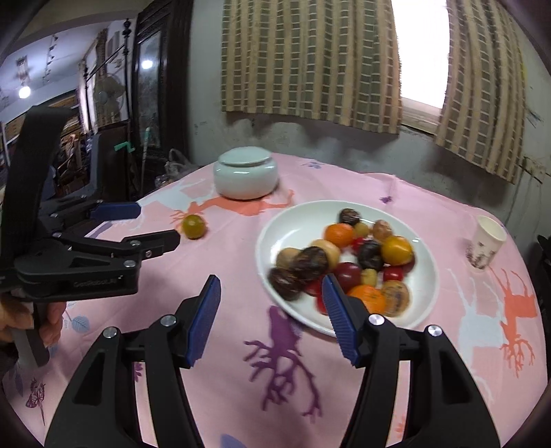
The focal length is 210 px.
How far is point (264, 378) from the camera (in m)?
0.16
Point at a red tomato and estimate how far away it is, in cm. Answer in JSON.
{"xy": [393, 273], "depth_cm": 22.8}
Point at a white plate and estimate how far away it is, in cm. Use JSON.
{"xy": [301, 224], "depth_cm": 34.1}
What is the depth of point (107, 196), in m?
1.43
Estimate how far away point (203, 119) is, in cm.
124.5
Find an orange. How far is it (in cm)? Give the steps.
Pixel: (341, 235)
Opposite edges: (327, 226), (352, 241)
Span in the image = √((352 - 327)² + (241 - 226)²) = 29 px
Actual span ≈ 4.0 cm
Depth = focal length × actual span / span in the image = 210 × 4.0 / 29 = 29.0 cm
